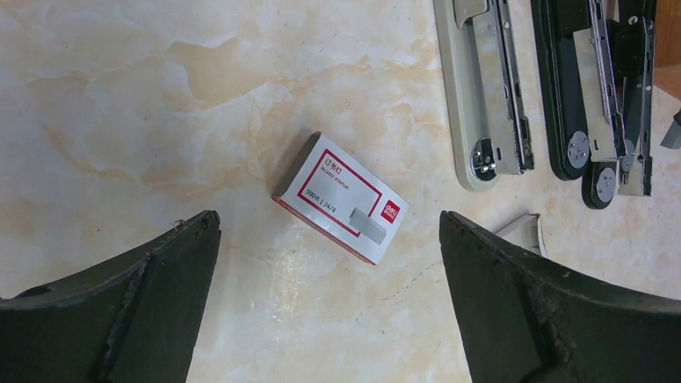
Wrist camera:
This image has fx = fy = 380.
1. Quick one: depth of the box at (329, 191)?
185 mm
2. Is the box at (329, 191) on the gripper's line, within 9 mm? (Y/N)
N
